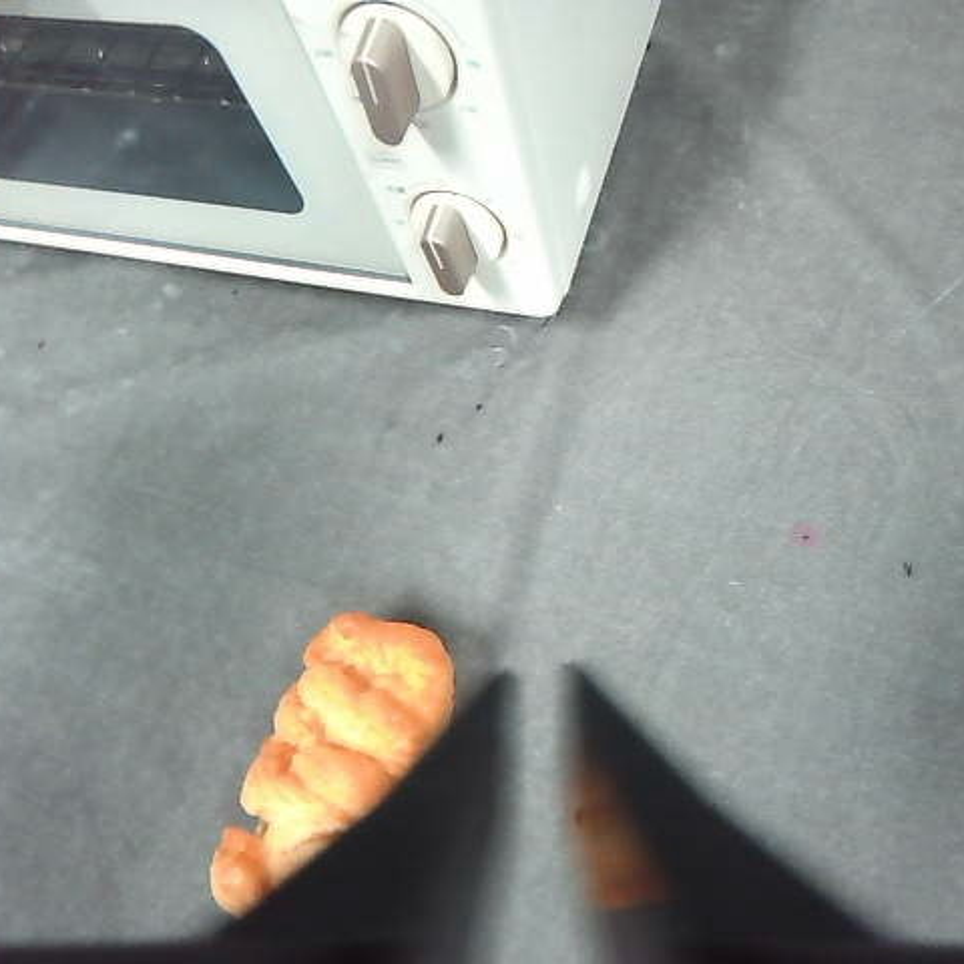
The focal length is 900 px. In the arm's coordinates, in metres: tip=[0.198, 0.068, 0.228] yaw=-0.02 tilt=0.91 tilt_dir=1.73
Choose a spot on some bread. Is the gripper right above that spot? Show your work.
Bread: at (370, 701)
Going straight down, the gripper lands at: (666, 878)
Gap right in the picture ≈ -0.092 m
Gap up in the picture ≈ 0.050 m
Picture right, in the arm's axes = (cos(yaw), sin(yaw)) = (cos(-0.02), sin(-0.02)) = (1.000, -0.020)
Picture up, in the arm's axes = (-sin(yaw), cos(yaw)) = (0.020, 1.000)
Move = gap right × picture right + gap up × picture up = -0.092 × (1.000, -0.020) + 0.050 × (0.020, 1.000) = (-0.091, 0.052) m
Goal = tip + move = (0.198, 0.068) + (-0.091, 0.052) = (0.107, 0.120) m
Distance to move = √((-0.091)² + 0.052²) = 0.105 m
Lined up (within 0.02 m)? 0.105 ≥ 0.02, so no
